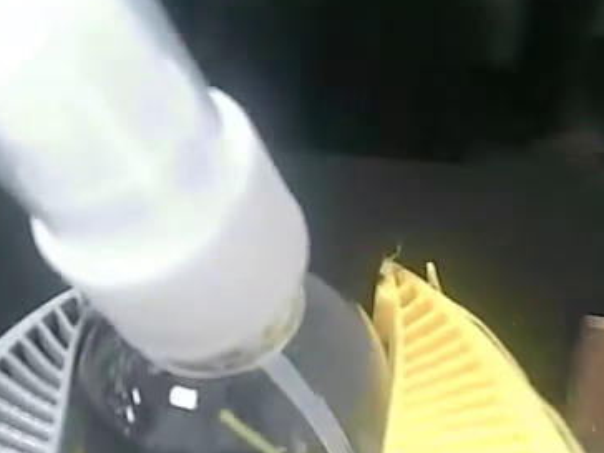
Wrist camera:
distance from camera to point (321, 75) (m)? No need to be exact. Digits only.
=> 0.63
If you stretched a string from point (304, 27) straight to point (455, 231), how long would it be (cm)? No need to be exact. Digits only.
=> 26
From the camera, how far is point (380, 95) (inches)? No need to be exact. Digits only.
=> 26
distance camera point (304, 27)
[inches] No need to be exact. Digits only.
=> 24
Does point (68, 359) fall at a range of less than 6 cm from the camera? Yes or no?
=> no
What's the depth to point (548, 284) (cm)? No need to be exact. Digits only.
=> 38
